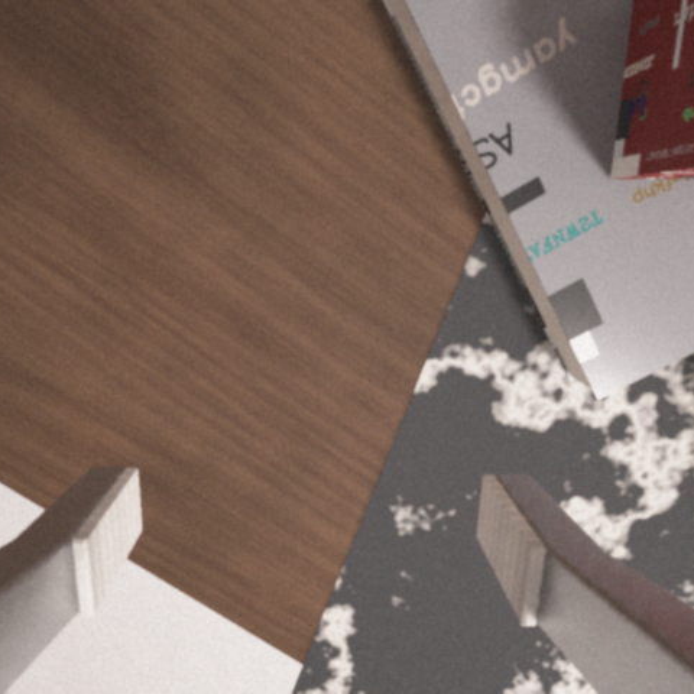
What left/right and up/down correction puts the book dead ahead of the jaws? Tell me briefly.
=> 100 mm right and 63 mm up.
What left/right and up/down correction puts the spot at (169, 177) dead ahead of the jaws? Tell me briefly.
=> 66 mm left and 75 mm up.
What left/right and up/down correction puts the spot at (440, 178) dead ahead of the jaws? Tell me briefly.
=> 58 mm right and 74 mm up.
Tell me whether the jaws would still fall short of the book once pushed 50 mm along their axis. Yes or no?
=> yes
